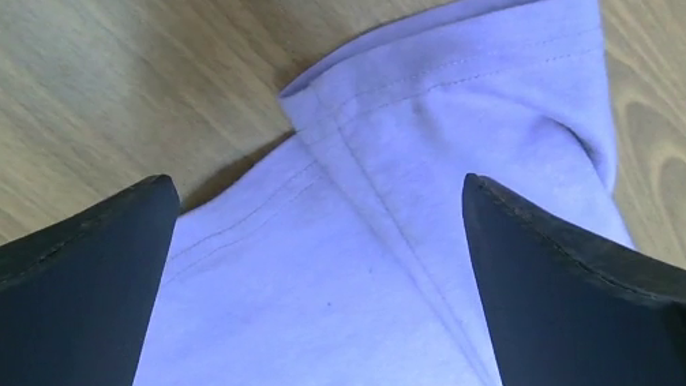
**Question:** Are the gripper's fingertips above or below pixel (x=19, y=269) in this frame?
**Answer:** above

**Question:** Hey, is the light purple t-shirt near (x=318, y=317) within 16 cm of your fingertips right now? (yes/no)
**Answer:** yes

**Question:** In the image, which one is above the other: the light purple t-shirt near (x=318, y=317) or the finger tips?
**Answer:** the finger tips

